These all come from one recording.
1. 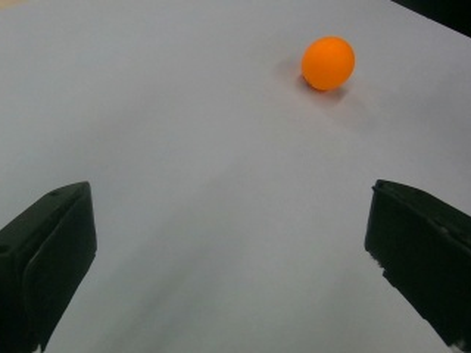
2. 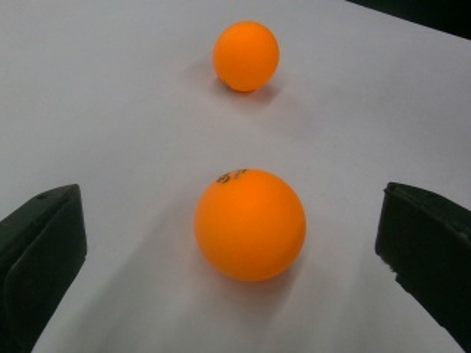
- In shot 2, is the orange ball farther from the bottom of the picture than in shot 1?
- no
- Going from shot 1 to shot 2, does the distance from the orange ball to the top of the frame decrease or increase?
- increase
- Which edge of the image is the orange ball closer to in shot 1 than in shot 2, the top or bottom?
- top
